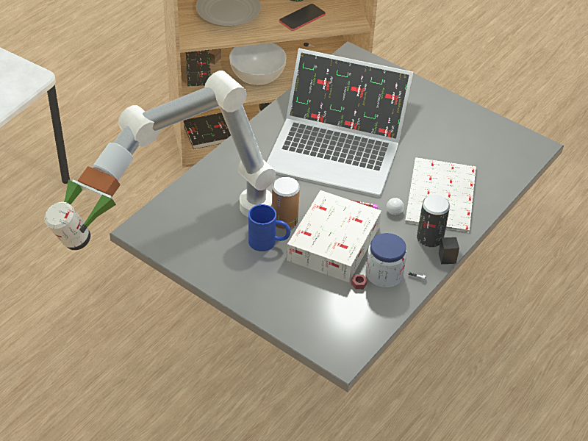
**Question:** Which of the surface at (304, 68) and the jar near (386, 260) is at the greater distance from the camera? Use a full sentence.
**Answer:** From the camera's viewpoint, the farther of the surface at (304, 68) and the jar near (386, 260) is the surface at (304, 68).

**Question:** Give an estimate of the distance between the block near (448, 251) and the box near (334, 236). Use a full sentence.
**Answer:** Measured in 3D, the distance from the block near (448, 251) to the box near (334, 236) is 0.27 m.

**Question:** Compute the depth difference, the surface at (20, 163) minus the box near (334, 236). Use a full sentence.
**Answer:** The distance from the camera to the surface at (20, 163) exceeds that to the box near (334, 236) by 1.26 m.

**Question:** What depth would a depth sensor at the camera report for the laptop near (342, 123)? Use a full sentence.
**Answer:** The laptop near (342, 123) has a depth from the camera of 2.92 m.

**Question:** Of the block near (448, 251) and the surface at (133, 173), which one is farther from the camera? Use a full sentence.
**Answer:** Between the surface at (133, 173) and the block near (448, 251), the more distant from the lens is the surface at (133, 173).

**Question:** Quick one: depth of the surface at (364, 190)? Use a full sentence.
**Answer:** The surface at (364, 190) lies at roughly 2.77 m from the camera.

